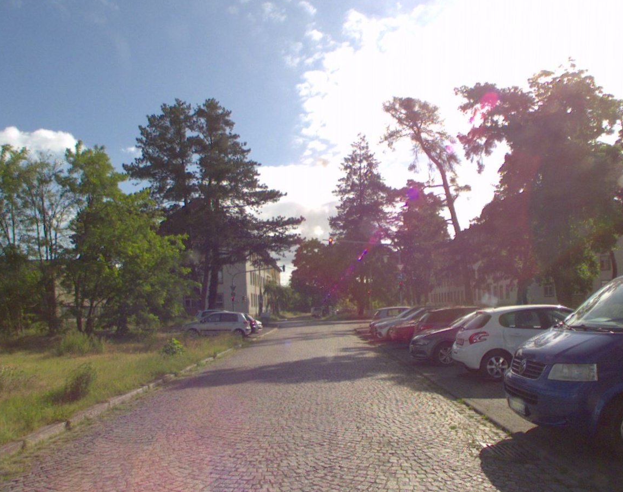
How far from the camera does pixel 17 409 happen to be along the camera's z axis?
7621mm

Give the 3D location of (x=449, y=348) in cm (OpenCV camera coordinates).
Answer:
(356, 259, 1331)

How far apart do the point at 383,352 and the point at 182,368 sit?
7.20 m

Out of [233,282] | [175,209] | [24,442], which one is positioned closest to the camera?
[24,442]

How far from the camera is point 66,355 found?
60.6 ft

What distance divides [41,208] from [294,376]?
22.0m

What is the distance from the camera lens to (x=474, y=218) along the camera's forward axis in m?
33.2

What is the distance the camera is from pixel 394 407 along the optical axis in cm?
773

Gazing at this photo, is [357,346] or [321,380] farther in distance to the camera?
[357,346]

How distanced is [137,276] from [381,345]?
12826 millimetres

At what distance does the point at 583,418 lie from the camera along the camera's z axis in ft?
16.6

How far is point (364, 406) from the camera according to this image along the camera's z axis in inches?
306

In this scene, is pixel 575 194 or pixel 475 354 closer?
pixel 475 354

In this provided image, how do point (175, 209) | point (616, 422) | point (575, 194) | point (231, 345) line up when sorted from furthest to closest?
point (175, 209), point (575, 194), point (231, 345), point (616, 422)

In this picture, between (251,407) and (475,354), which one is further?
(475,354)

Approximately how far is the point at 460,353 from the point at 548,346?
5.32 meters

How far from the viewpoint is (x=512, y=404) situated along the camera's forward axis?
19.6 ft

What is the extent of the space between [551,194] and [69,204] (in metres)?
24.0

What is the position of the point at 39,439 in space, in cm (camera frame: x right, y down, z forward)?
(-350, 245, 655)

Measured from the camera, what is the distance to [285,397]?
8.74 metres

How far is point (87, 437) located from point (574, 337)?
6.08m

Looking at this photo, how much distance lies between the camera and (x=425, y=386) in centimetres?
1036

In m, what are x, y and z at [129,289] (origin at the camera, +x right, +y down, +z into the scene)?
(-8.96, 2.16, 26.02)
